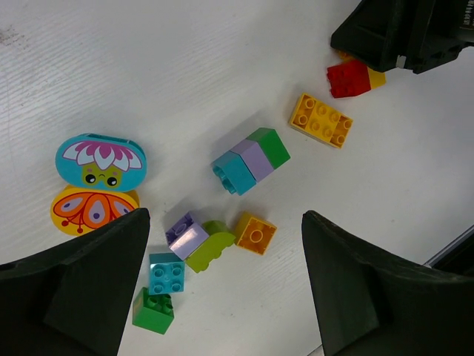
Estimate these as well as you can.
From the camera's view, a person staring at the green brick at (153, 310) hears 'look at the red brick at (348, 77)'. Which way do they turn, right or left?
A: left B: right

B: right

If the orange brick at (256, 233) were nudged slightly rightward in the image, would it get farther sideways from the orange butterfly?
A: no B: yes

B: yes

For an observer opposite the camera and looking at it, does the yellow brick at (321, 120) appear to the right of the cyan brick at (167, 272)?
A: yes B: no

B: no

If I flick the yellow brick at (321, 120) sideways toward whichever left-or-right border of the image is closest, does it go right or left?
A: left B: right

B: right

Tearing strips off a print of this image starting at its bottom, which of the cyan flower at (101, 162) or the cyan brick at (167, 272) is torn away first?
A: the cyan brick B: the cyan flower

A: the cyan brick

